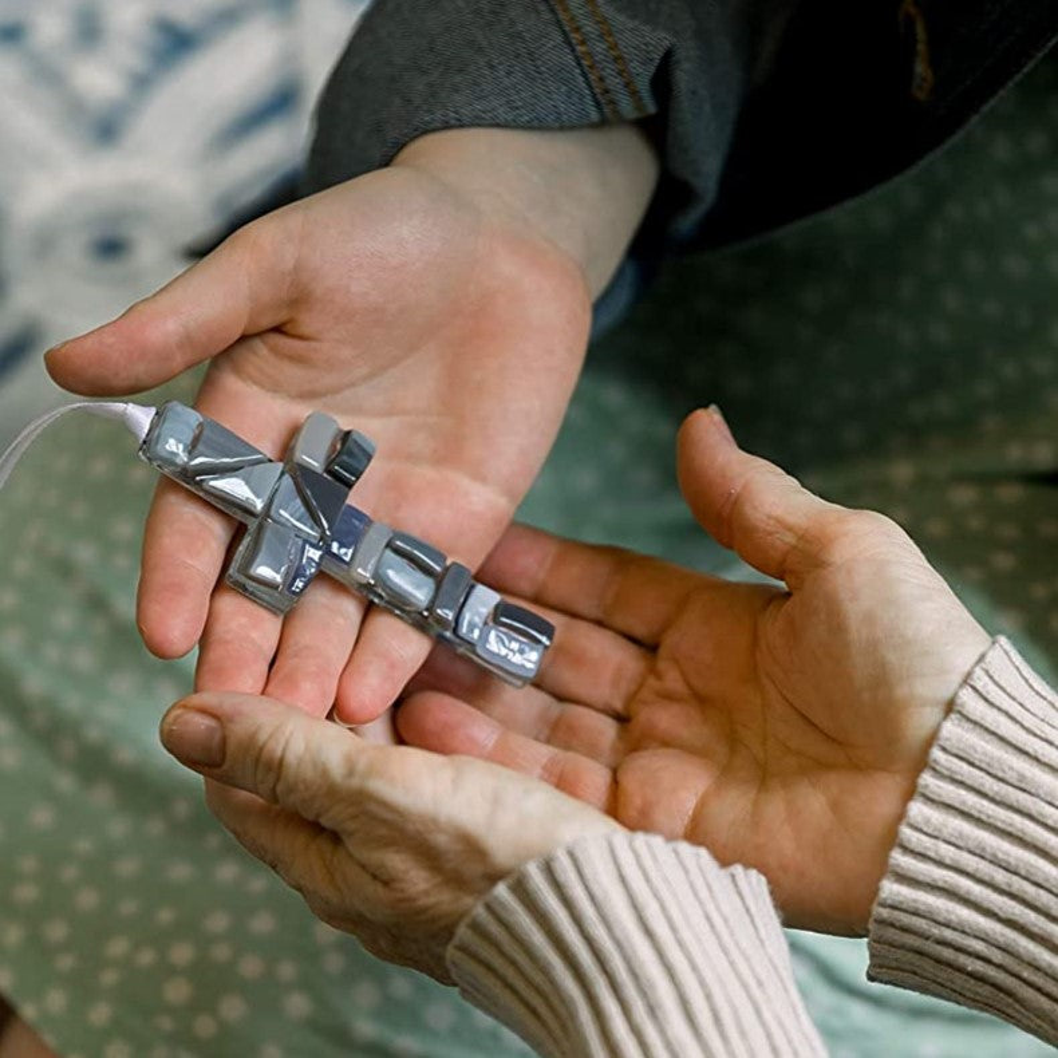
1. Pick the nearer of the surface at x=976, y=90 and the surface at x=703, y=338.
surface at x=976, y=90
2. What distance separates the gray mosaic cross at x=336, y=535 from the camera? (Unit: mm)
580
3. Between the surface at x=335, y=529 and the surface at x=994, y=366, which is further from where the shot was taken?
surface at x=994, y=366
